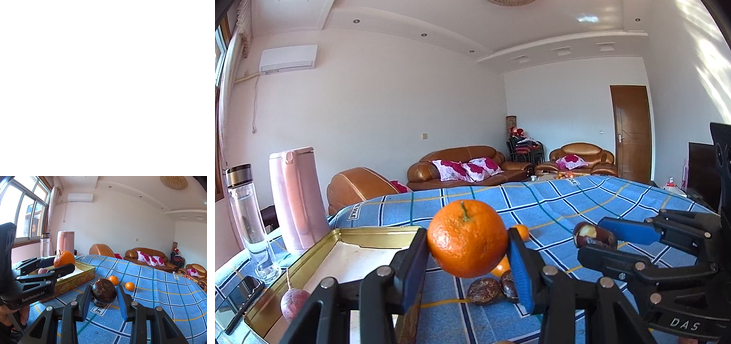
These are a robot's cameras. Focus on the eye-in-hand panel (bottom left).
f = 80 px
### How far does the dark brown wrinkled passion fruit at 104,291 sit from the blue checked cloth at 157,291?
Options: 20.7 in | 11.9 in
11.9 in

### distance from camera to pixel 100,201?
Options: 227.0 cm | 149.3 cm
227.0 cm

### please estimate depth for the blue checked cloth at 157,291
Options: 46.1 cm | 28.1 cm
28.1 cm

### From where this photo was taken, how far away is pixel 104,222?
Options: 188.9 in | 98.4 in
98.4 in

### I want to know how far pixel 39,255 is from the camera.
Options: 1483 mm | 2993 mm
1483 mm

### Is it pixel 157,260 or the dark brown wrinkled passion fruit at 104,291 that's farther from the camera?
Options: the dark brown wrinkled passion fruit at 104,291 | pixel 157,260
pixel 157,260

